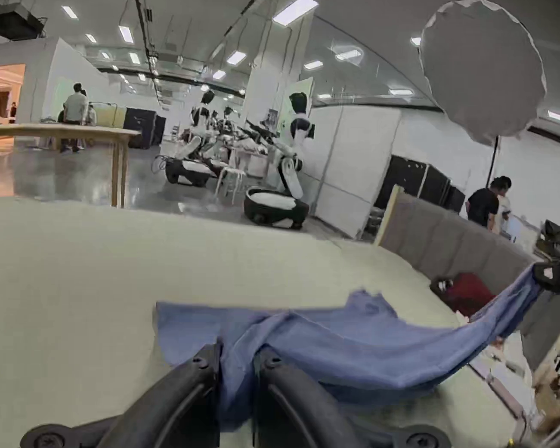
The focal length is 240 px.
1. Next: pixel 329,295 or pixel 380,135, which is closer to the camera?
That would be pixel 329,295.
2. Next: pixel 352,198 or pixel 378,72, which is closer to the camera?
That would be pixel 352,198.
3. Next: pixel 326,186 or pixel 54,219, which is closer to the camera?
That would be pixel 54,219.
4. What distance is pixel 360,108 from the camera at (feet)? Roughly is fine.
That's 10 ft.
